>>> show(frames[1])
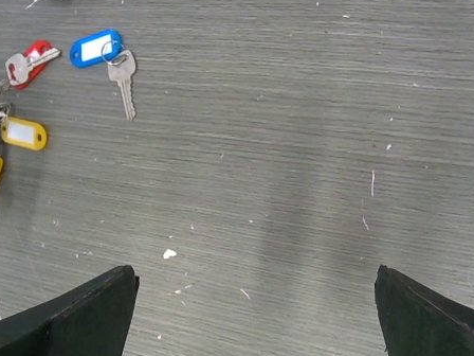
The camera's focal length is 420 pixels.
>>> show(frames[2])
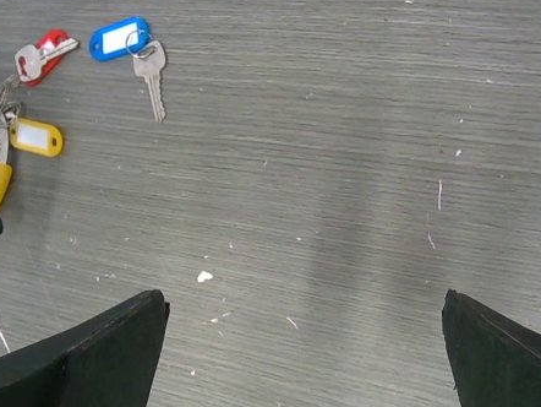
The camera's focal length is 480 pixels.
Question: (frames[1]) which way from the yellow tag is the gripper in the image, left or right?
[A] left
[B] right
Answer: B

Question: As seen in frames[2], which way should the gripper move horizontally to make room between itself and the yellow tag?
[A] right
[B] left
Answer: A

